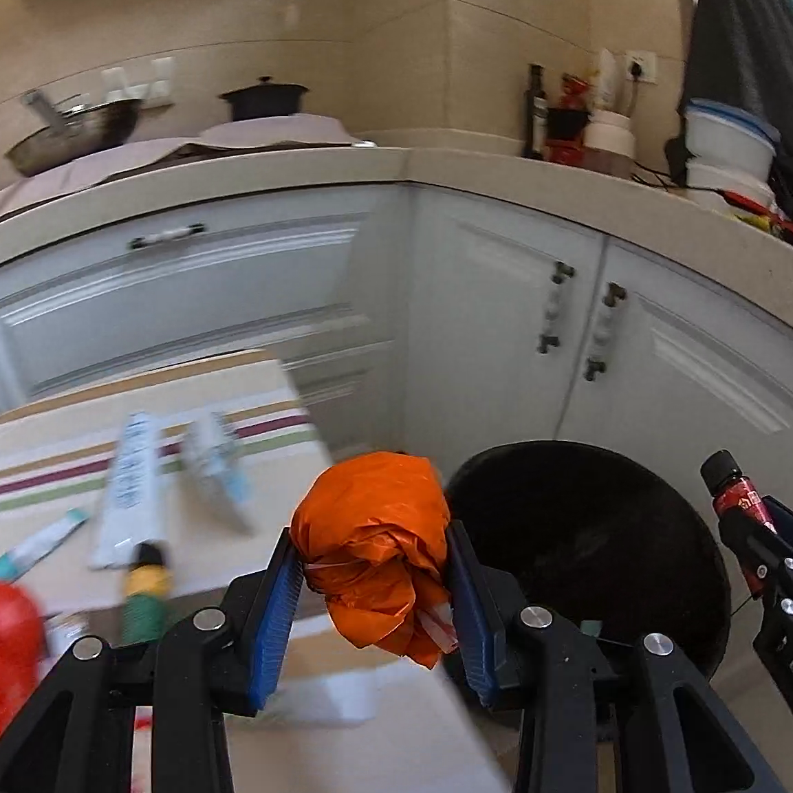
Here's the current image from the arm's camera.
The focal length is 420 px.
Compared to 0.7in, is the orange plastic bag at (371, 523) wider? Yes
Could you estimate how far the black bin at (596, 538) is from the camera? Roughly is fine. 15in
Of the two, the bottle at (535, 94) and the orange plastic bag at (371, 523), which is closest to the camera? The orange plastic bag
